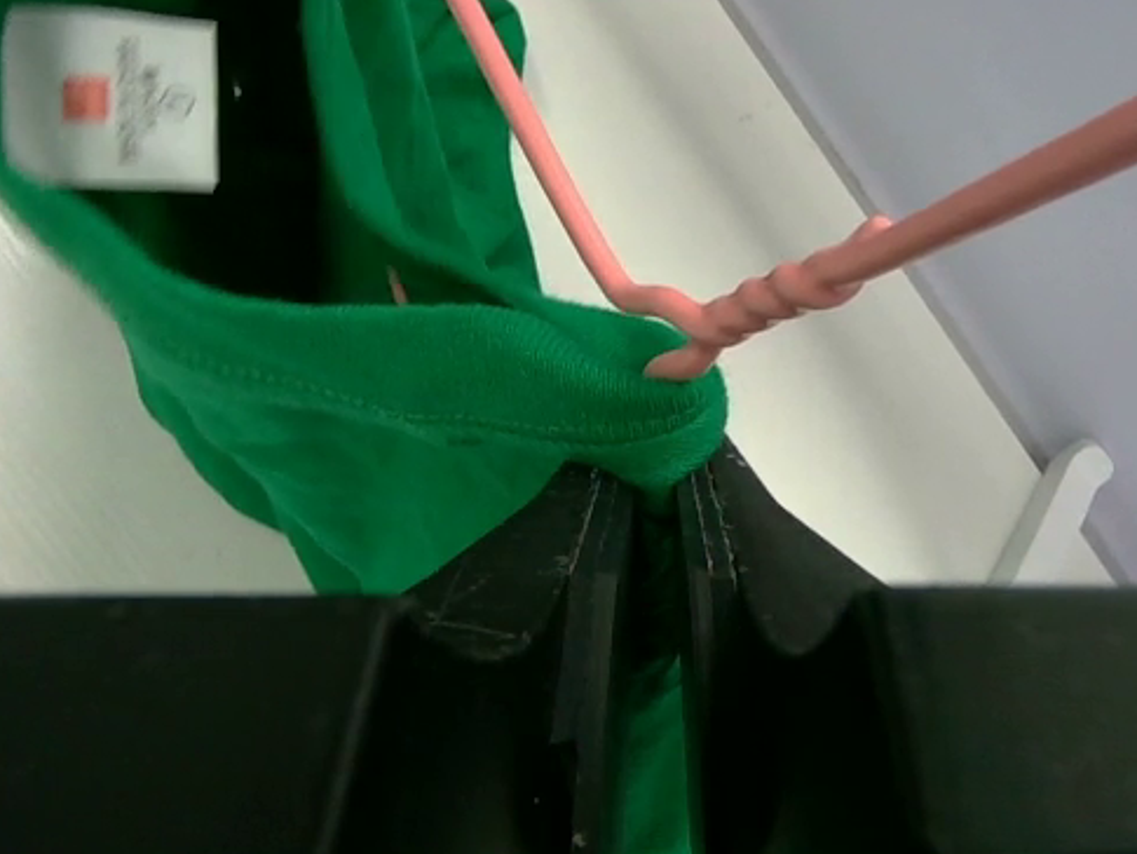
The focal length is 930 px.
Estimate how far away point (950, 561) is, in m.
0.552
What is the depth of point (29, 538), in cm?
31.9
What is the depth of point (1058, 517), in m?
0.589
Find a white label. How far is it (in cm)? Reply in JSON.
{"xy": [109, 92], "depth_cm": 16.3}
